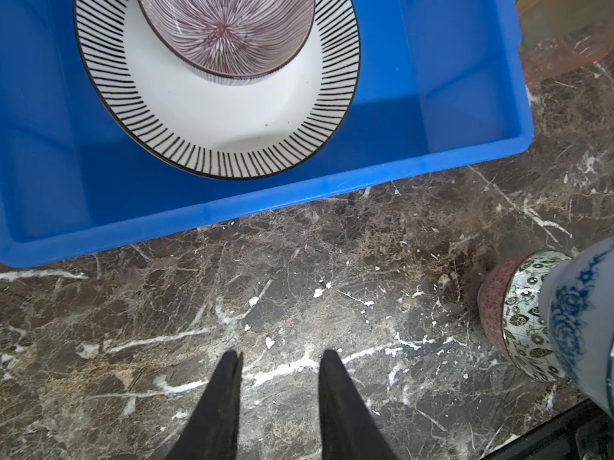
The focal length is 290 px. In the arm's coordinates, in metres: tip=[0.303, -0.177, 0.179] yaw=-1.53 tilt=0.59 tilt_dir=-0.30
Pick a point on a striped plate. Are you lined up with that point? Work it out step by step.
Striped plate: pixel (228, 128)
Where the gripper would land: (234, 283)
Offset right in the picture ~ -0.010 m
Offset up in the picture ~ 0.121 m
Picture right, in the arm's axes = (cos(yaw), sin(yaw)) = (cos(-1.53), sin(-1.53)) = (0.041, -0.999)
Picture up, in the arm's axes = (-sin(yaw), cos(yaw)) = (0.999, 0.041)
Move = offset right * picture right + offset up * picture up = -0.010 * (0.041, -0.999) + 0.121 * (0.999, 0.041) = (0.120, 0.015) m
Target = tip + move = (0.303, -0.177) + (0.120, 0.015) = (0.423, -0.162) m
Distance to move = sqrt(0.120**2 + 0.015**2) = 0.121 m
Lined up (within 0.02 m)? 0.121 >= 0.02, so no
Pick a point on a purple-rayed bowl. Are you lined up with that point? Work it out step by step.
Purple-rayed bowl: pixel (224, 10)
Where the gripper would land: (234, 283)
Offset right in the picture ~ -0.015 m
Offset up in the picture ~ 0.202 m
Picture right, in the arm's axes = (cos(yaw), sin(yaw)) = (cos(-1.53), sin(-1.53)) = (0.041, -0.999)
Picture up, in the arm's axes = (-sin(yaw), cos(yaw)) = (0.999, 0.041)
Move = offset right * picture right + offset up * picture up = -0.015 * (0.041, -0.999) + 0.202 * (0.999, 0.041) = (0.201, 0.023) m
Target = tip + move = (0.303, -0.177) + (0.201, 0.023) = (0.504, -0.154) m
Distance to move = sqrt(0.201**2 + 0.023**2) = 0.202 m
Lined up (within 0.02 m)? 0.202 >= 0.02, so no
